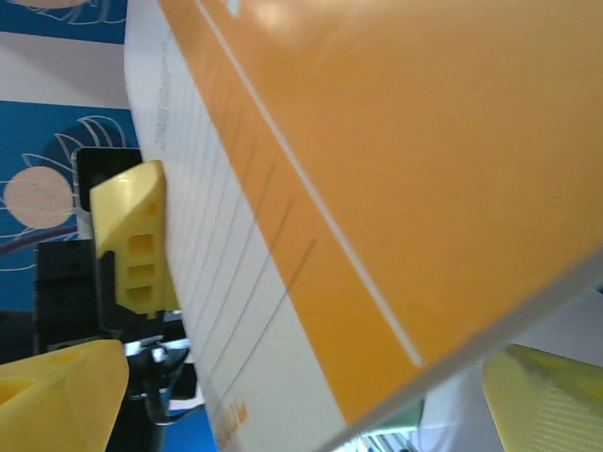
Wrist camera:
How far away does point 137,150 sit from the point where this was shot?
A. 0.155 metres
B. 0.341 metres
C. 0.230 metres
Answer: C
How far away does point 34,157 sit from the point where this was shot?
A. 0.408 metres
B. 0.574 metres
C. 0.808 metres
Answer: B
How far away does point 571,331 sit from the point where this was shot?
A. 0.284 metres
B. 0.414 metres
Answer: A
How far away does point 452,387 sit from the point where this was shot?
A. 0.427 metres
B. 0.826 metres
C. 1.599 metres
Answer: A
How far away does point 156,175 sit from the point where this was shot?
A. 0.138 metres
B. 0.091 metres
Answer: A
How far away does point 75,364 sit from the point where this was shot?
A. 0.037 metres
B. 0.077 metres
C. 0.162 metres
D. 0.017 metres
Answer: B
